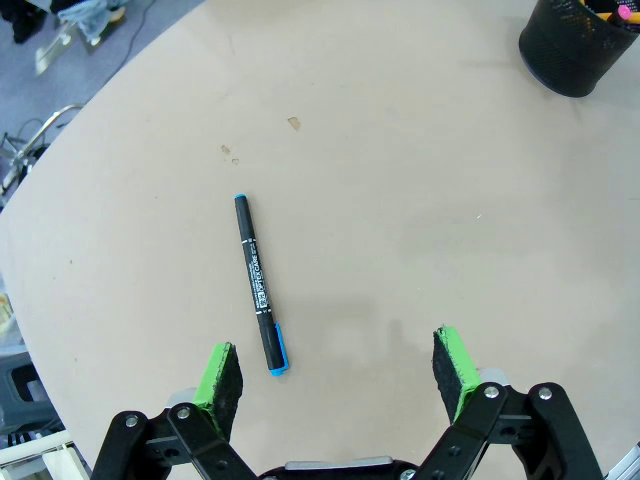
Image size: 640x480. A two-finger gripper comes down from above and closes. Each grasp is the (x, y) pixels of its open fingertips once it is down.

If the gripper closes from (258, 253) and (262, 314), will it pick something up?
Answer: No

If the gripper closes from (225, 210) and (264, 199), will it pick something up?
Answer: No

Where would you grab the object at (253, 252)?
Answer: [[239, 289], [281, 279]]

